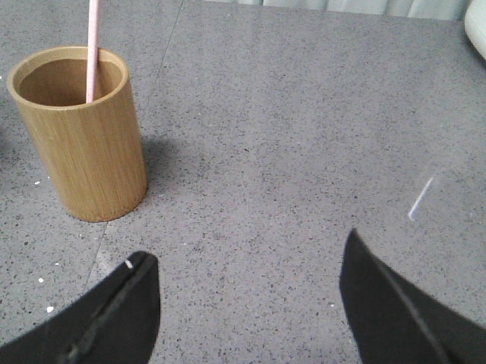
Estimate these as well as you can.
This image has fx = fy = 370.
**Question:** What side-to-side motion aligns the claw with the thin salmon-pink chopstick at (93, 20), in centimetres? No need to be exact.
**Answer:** Centering the tool tip on the thin salmon-pink chopstick at (93, 20) calls for a sideways translation of 12 centimeters left.

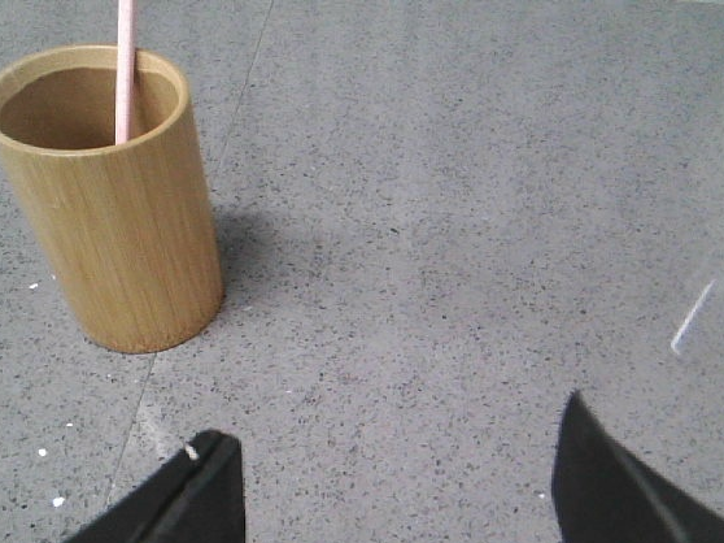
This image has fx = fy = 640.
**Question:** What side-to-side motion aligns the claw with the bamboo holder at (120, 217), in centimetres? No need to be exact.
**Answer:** Centering the tool tip on the bamboo holder at (120, 217) calls for a sideways translation of 11 centimeters left.

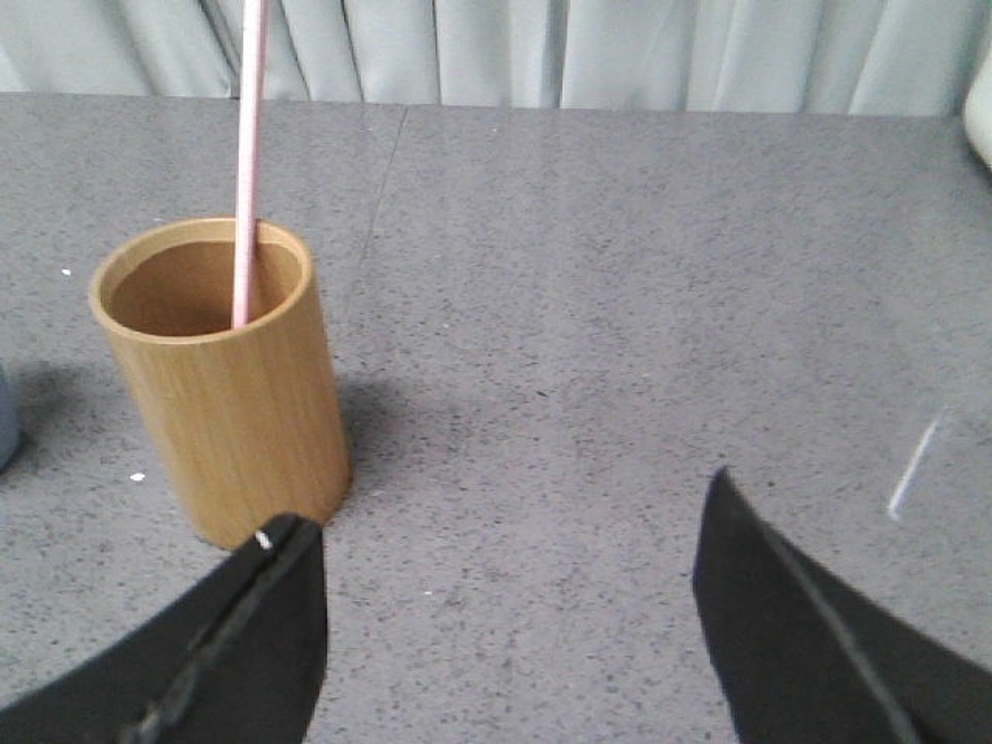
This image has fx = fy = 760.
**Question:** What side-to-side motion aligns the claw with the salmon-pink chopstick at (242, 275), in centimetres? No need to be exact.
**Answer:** Centering the tool tip on the salmon-pink chopstick at (242, 275) calls for a sideways translation of 11 centimeters left.

